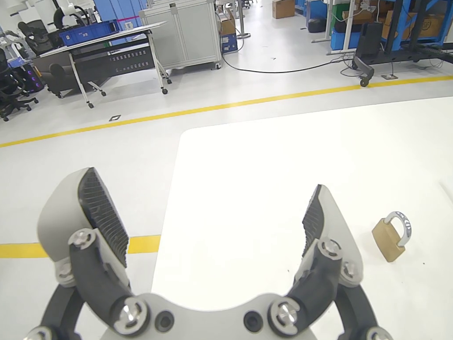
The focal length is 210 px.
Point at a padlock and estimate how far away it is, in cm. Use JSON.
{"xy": [389, 241], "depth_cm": 24.5}
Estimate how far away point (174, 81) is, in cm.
291.9
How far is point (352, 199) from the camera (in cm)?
32.3
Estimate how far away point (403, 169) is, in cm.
34.6
